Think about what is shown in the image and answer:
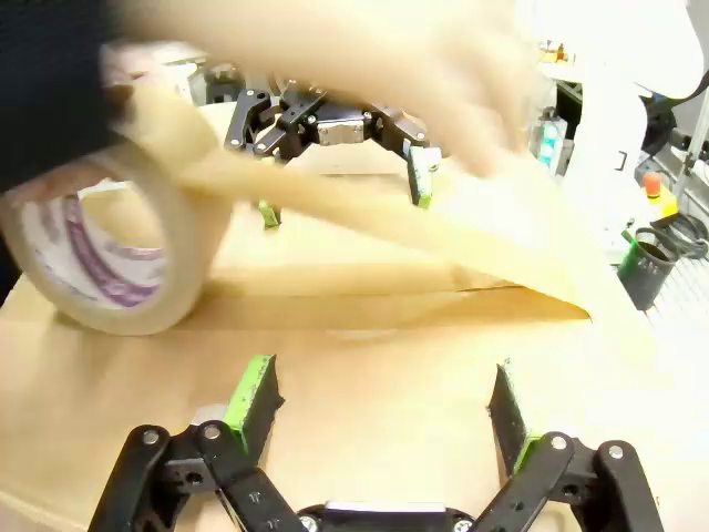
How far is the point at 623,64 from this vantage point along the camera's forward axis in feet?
1.37

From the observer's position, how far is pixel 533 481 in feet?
0.25

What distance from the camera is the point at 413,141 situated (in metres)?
0.24

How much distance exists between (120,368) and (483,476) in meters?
0.15

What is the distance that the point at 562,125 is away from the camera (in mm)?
1795

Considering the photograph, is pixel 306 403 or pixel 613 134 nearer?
pixel 306 403

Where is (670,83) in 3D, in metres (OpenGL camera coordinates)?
(0.403, 0.240, -0.355)

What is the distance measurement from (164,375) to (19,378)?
8.2 cm

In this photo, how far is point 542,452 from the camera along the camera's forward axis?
3.39 inches

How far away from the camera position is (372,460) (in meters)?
0.12

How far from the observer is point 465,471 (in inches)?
4.64

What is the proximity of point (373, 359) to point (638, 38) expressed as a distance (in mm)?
538

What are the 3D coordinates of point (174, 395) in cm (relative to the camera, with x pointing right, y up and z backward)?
(-7.0, -4.7, -14.0)

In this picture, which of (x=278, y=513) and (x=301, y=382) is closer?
(x=278, y=513)

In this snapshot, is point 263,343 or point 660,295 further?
point 660,295

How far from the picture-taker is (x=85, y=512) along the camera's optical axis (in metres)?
0.10

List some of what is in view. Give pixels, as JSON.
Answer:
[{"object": "strip", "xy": [389, 227]}, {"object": "tape roll", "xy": [111, 259]}]

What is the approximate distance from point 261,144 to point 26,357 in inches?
7.22
